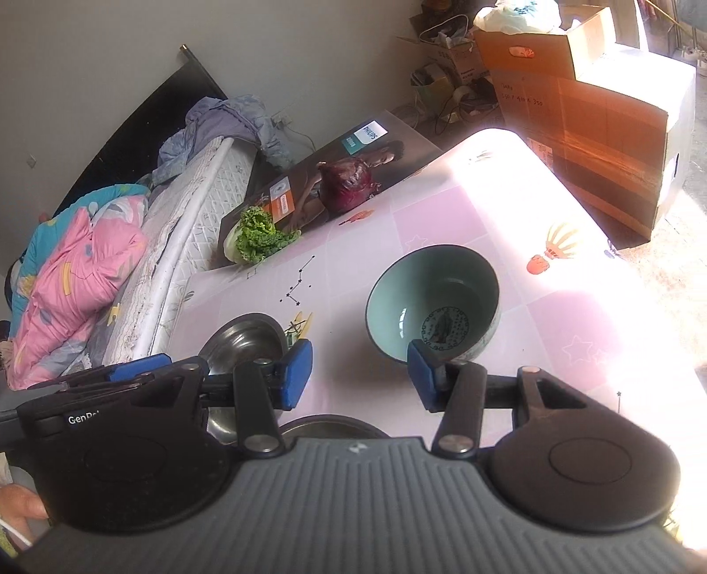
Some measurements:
Query: Distance between pixel 119,189 and pixel 382,10 please
Measure in inches. A rough figure will do.
Result: 58 inches
Query: In this image, is pixel 119,189 over 20 inches away from the camera?
Result: Yes
Query: the depth at pixel 382,10 (inches)? A rough figure will do.
Result: 49 inches
Query: Out of pixel 397,235 and pixel 552,147, which is closer in?
Result: Pixel 397,235
Query: does the camera sit more than 5.4 inches from pixel 441,307
Result: Yes
Query: Taking depth into account, what's the distance between pixel 552,147 and pixel 567,50 (inches)? A rough figure will do.
Result: 13 inches
